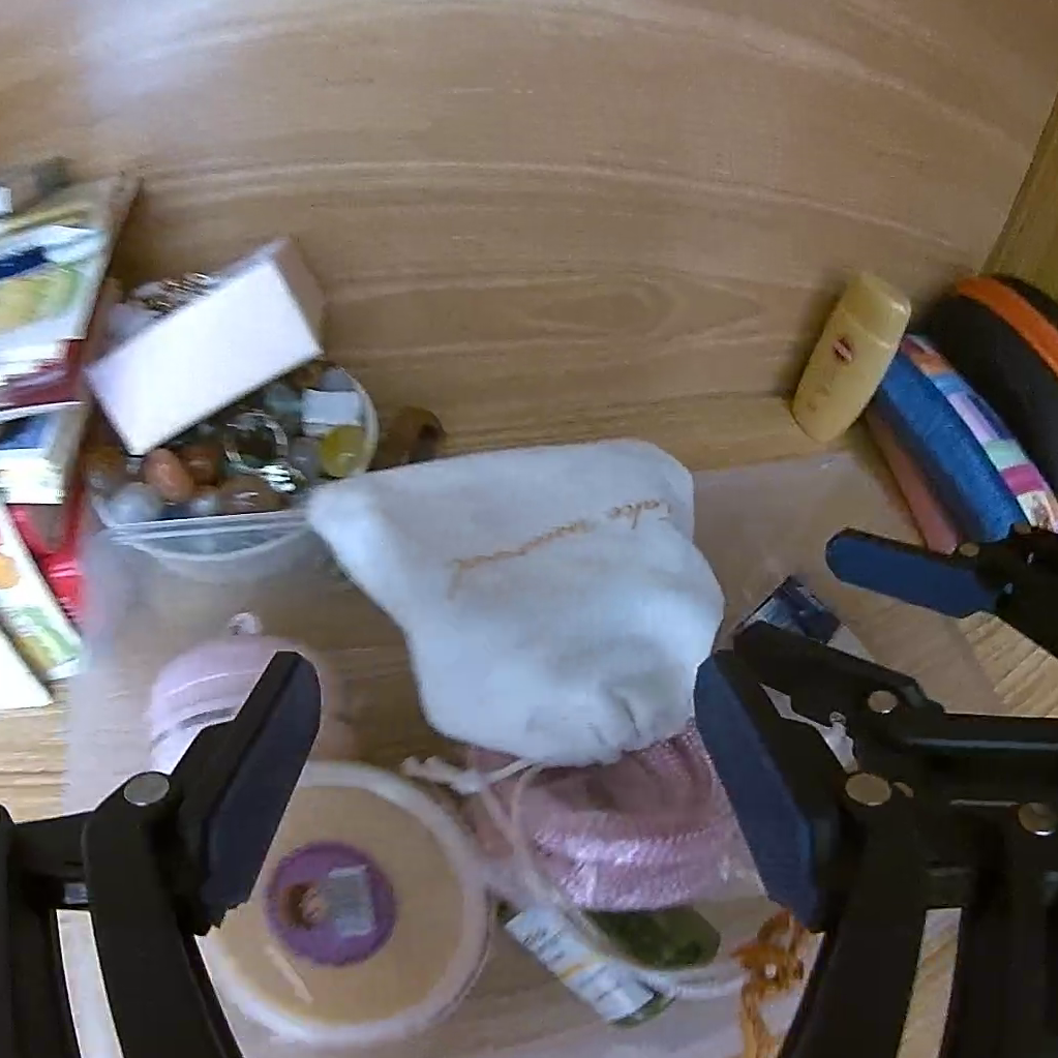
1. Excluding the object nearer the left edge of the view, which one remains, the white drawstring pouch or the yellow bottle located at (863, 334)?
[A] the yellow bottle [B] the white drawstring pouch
A
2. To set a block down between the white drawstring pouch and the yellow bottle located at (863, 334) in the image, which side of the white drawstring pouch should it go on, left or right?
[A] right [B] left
A
